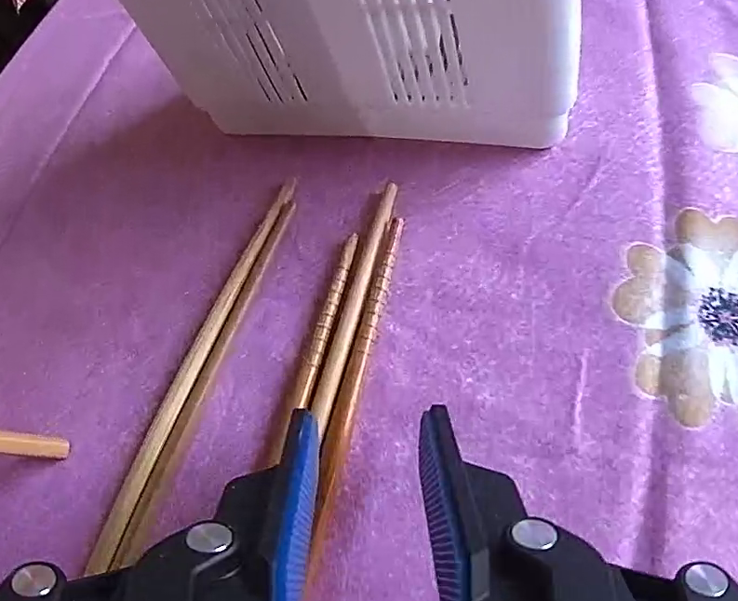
Q1. Am I right that the point at (184, 115) is closer to the camera than the point at (498, 297), or not?
(A) No
(B) Yes
A1. A

Q2. Judging from the image, how far is the worktop seen at (550, 281) from the point at (733, 77)?
(A) 11.3 centimetres
(B) 6.7 centimetres
(C) 32.2 centimetres
(D) 19.0 centimetres
A2. A

Q3. Does the point at (733, 77) lie farther from the camera than the point at (294, 497)?
(A) Yes
(B) No
A3. A

Q4. Is the worktop seen at (550, 281) less than 6 centimetres away from where the picture was taken?
(A) Yes
(B) No
A4. B

